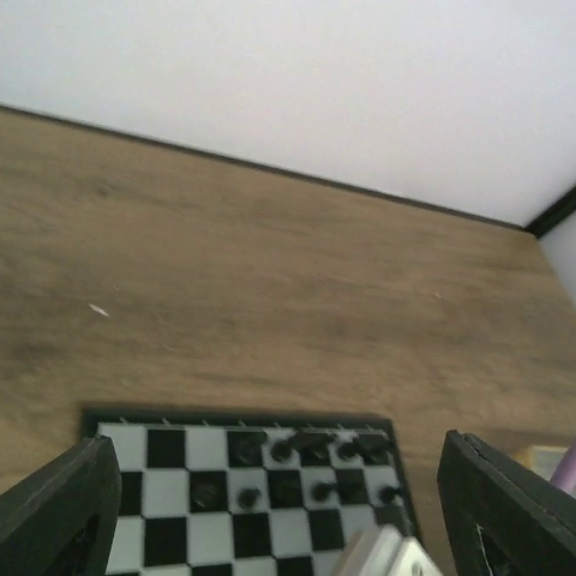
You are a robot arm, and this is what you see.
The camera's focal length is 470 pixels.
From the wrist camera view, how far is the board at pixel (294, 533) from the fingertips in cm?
Estimated at 30.1 centimeters.
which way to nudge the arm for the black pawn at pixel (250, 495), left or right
Left, as far as I can tell.
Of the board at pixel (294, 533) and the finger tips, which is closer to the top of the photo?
The finger tips are nearer the top of the photo than the board at pixel (294, 533).
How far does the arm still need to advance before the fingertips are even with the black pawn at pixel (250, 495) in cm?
Still 18.6 centimeters.
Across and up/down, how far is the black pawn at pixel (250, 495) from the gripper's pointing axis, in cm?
Move the gripper 2.1 centimeters left and 21.7 centimeters down.
